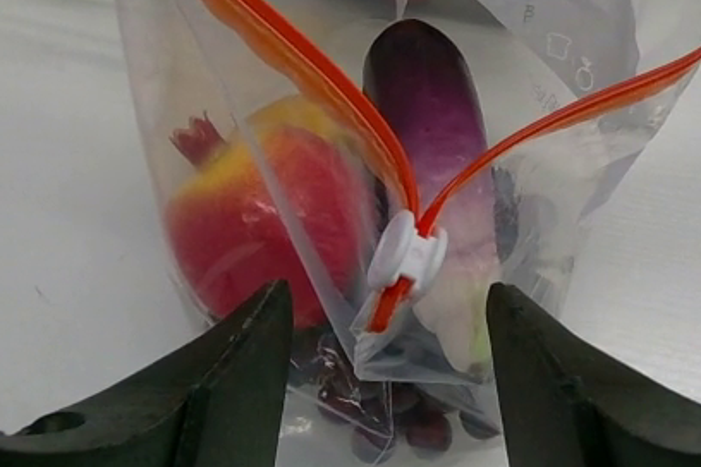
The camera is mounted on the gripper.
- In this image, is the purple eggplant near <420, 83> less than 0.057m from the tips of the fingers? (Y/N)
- N.
